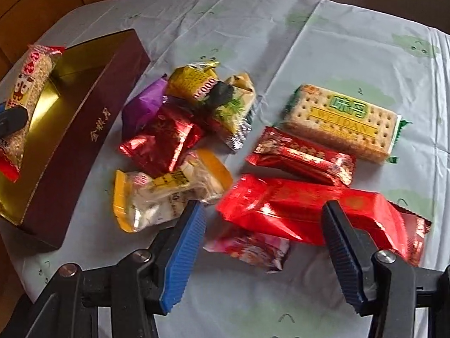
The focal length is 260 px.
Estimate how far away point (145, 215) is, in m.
0.155
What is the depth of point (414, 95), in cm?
23.5
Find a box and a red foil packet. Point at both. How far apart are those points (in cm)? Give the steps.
Box: pixel (92, 67), depth ≈ 35.6 cm
Red foil packet: pixel (278, 150), depth ≈ 19.8 cm
Gap in the image plane ≈ 31.7 cm
Depth gap = 35.6 − 19.8 = 15.8 cm
Distance = √(gap in the image plane² + depth gap²) = √(31.7² + 15.8²) = 35.4 cm
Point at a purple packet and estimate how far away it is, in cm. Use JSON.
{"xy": [146, 104], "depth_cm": 21.7}
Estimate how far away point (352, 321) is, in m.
0.132
